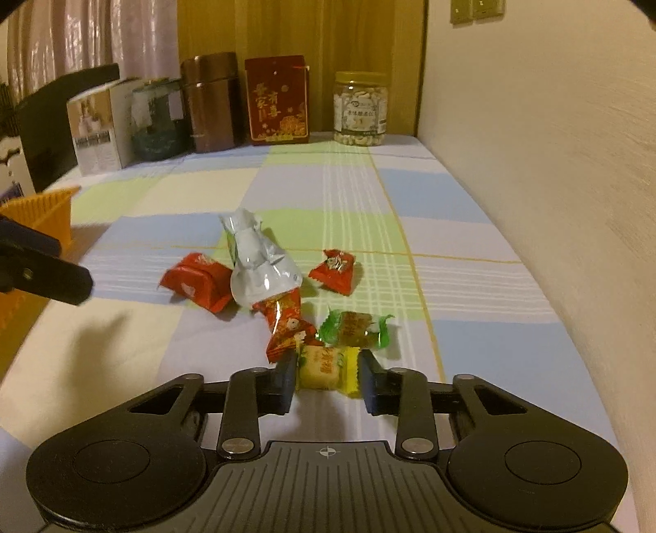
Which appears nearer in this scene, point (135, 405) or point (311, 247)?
point (135, 405)

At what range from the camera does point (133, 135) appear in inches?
18.76

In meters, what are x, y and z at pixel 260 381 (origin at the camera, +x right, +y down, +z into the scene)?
(-0.021, 0.031, 0.093)

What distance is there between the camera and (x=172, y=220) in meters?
0.317

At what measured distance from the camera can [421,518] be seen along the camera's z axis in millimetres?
37

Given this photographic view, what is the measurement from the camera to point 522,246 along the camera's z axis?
26.1 cm

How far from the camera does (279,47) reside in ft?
1.539

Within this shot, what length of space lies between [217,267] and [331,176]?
0.246 meters

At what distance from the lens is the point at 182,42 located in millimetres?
437

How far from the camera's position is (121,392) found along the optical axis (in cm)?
15.2

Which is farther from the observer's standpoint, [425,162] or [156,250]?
[425,162]

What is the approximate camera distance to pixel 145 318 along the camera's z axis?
0.201 meters

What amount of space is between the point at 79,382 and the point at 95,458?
0.168 metres

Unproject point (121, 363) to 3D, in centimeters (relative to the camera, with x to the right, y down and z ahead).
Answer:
(-13.8, 5.4, 16.9)

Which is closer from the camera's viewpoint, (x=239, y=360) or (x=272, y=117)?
(x=239, y=360)

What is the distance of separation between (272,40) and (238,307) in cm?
55.7

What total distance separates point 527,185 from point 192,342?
32.2cm

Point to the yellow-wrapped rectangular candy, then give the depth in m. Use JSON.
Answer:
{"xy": [323, 367], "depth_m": 0.162}
